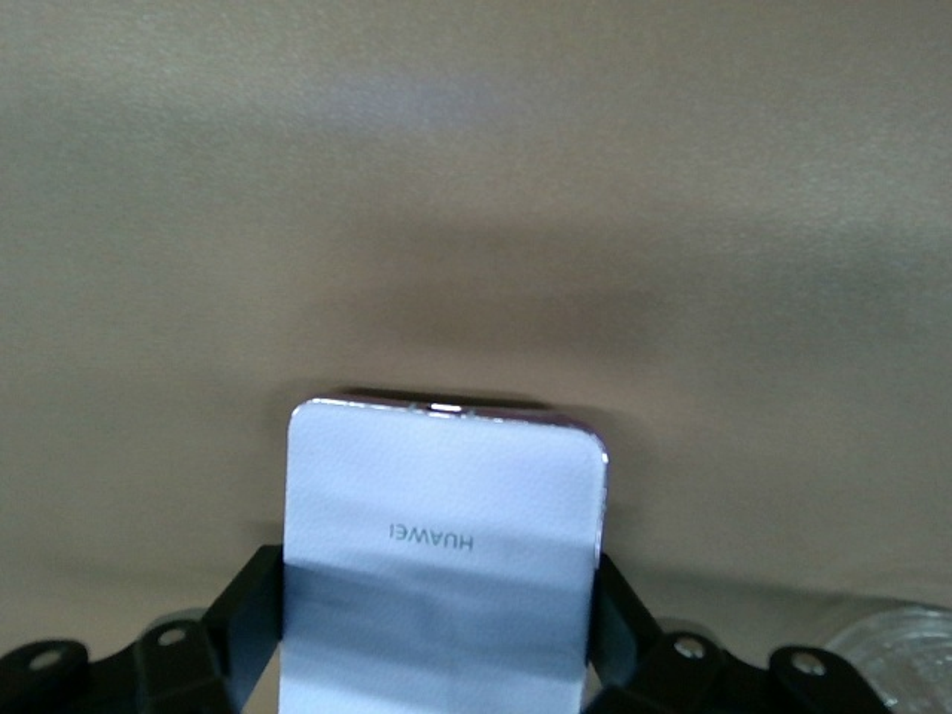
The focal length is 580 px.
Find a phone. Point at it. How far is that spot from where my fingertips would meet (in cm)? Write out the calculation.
Where the fingertips would meet: at (441, 568), depth ≈ 16.4 cm
Phone: at (444, 516), depth ≈ 13.1 cm
Ahead = object depth − fingertip depth = 13.1 − 16.4 = -3.3 cm
Right of the fingertips ≈ 0.3 cm
Down from the fingertips ≈ -2.4 cm
Straight-line distance = √(ahead² + right² + down²) = √((-3.3)² + 0.3² + (-2.4)²) = 4.1 cm
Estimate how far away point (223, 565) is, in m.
0.165
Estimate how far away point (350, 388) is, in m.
0.148
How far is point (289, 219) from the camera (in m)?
0.137
